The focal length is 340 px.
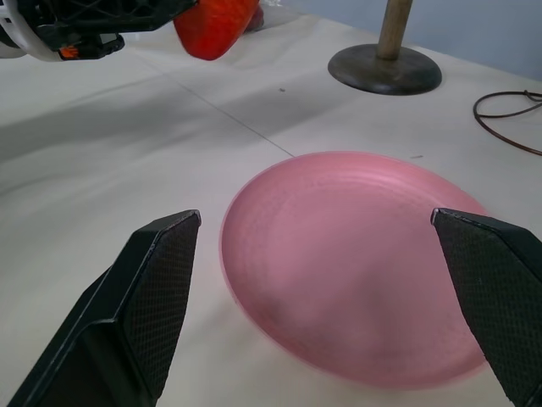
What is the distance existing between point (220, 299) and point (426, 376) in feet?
0.400

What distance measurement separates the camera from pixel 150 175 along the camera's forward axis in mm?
320

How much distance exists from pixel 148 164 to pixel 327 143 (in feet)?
0.620

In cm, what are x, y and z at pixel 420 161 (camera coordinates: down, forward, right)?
(-4.3, 34.2, 15.7)

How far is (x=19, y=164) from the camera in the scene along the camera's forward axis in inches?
13.07

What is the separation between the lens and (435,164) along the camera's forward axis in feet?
1.114

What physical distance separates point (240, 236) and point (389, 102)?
30.7 centimetres

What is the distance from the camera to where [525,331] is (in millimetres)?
66

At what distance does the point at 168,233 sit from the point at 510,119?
47.5cm

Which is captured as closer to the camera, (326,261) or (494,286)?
(494,286)

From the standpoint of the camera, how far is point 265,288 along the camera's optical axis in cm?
22.0

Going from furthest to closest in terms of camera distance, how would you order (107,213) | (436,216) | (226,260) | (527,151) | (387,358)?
(527,151) → (107,213) → (226,260) → (387,358) → (436,216)

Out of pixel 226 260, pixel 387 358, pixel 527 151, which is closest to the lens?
pixel 387 358

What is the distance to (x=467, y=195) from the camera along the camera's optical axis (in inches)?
10.71

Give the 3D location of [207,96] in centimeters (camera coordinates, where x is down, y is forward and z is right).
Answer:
(-14.5, 45.6, -8.1)

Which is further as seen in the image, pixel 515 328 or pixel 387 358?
pixel 387 358

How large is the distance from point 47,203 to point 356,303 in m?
0.268

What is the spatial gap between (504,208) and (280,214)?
194 mm

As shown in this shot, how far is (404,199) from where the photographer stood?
284mm

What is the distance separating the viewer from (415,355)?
7.24 inches

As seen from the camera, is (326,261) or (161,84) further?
(161,84)

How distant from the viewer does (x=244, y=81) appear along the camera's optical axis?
1.610 ft

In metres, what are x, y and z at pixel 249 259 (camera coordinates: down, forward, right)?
(0.039, 0.237, -0.012)
